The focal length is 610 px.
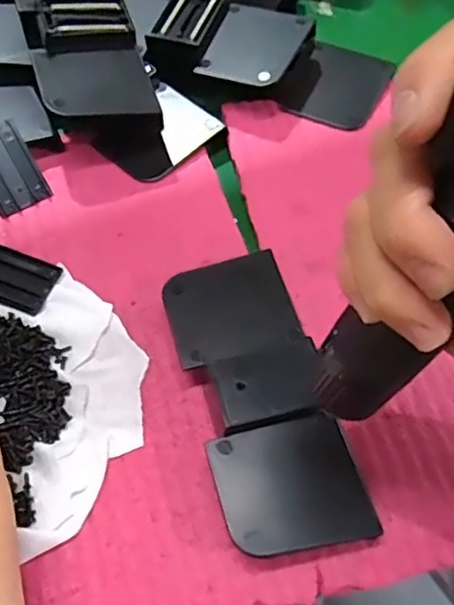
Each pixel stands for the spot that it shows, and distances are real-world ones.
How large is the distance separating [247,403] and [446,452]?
111 mm

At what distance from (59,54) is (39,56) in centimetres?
1.4

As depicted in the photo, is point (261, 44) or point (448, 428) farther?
point (261, 44)

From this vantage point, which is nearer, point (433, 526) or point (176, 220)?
point (433, 526)

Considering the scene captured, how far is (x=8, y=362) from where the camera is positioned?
32.7cm

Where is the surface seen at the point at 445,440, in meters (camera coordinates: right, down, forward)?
(0.116, 0.074, 0.328)

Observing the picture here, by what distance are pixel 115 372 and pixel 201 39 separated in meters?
0.239

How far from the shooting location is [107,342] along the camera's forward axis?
0.348 meters

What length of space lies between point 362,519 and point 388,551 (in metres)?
0.025

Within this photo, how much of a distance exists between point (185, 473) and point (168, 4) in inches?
12.99

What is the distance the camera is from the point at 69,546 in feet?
0.972

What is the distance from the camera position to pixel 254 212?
402 mm

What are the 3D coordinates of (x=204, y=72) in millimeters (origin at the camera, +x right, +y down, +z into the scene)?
(-15, -156, 420)

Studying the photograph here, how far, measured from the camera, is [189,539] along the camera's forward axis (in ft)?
0.990

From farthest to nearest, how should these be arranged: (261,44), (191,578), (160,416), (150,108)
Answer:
1. (261,44)
2. (150,108)
3. (160,416)
4. (191,578)

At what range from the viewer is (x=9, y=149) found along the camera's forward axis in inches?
15.39

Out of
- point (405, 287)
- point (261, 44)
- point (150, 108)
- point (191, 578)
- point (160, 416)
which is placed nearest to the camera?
point (405, 287)

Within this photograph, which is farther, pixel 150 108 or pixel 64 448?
pixel 150 108

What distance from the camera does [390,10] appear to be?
0.525 meters

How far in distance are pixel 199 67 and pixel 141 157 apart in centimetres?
7.3

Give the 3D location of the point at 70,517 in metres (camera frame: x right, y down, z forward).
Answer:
(-0.077, 0.107, 0.299)

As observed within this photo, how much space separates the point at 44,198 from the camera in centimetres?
39.5

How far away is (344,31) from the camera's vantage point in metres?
0.499
